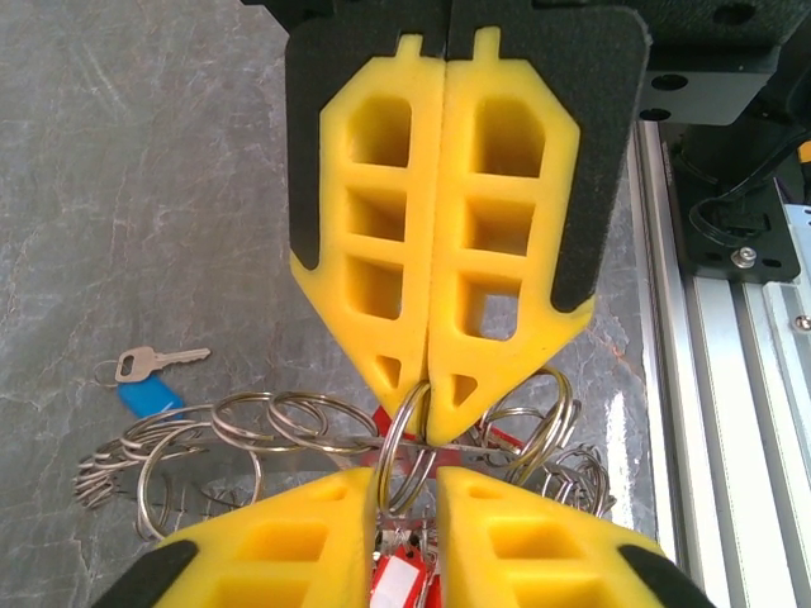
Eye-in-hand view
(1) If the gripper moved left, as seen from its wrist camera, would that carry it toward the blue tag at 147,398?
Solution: yes
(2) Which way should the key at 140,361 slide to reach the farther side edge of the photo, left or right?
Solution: right
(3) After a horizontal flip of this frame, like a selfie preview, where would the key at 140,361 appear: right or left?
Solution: right
